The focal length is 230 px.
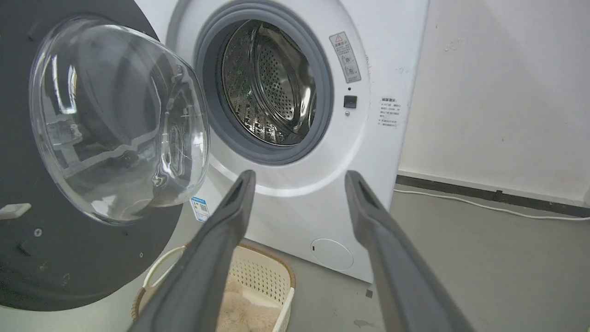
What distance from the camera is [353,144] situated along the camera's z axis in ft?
1.41

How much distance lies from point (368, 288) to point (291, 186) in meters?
0.34

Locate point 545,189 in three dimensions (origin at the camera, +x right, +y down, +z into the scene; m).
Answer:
(0.869, 0.089, 0.740)

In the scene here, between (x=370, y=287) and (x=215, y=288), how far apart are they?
0.64 meters

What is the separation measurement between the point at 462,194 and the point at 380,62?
798 mm

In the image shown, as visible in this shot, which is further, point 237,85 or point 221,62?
point 237,85

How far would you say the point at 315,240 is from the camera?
57.7 cm

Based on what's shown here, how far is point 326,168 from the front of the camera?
1.570 ft

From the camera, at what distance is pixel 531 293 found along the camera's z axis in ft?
1.75

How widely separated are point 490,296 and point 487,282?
42mm

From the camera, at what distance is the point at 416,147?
0.86 m

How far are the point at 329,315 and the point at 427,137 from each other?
0.68m

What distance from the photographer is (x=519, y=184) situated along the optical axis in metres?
0.77

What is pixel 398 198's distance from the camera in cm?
89.0

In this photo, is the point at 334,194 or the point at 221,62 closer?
the point at 334,194

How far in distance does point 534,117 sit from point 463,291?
0.58 meters

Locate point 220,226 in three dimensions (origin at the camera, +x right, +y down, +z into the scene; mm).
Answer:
(-26, 22, 80)

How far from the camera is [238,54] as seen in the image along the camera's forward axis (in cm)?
58.4

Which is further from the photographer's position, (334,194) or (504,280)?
(504,280)

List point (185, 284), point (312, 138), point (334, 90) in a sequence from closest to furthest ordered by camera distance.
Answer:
point (185, 284) → point (334, 90) → point (312, 138)

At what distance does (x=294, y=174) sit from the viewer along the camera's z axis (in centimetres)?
52.5

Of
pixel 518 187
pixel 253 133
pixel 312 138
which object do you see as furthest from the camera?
pixel 518 187

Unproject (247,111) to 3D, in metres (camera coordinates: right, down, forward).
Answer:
(-0.135, -0.154, 0.660)
